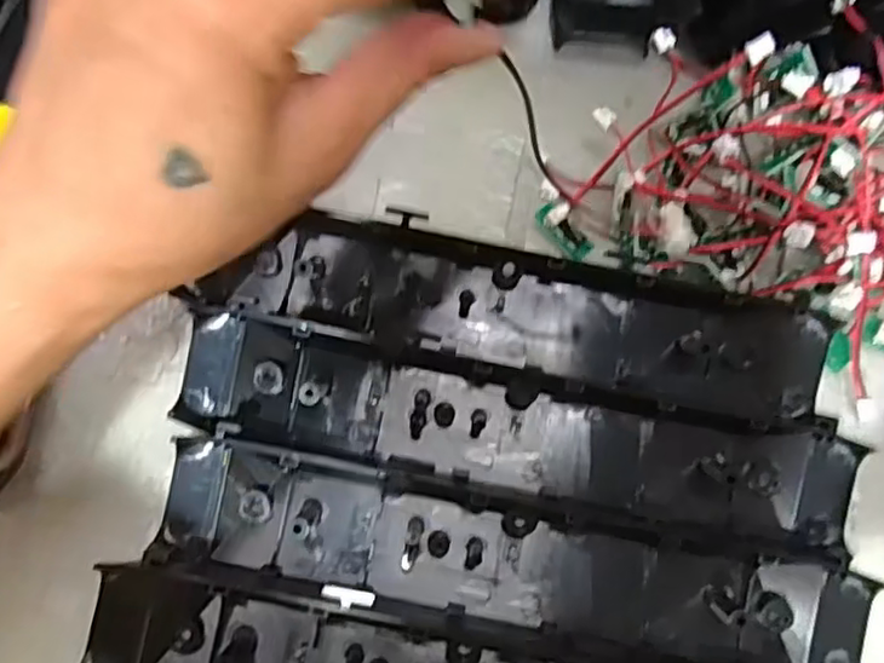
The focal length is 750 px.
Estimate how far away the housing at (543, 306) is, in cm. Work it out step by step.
Edge pixels: (175, 294), (835, 423)
True size ~ 28.3 cm
Size in the image = sqrt((835 - 175)**2 + (423 - 294)**2) = 672 px
Depth = focal length * true size / size in the image = 750 * 28.3 / 672 = 31.6 cm
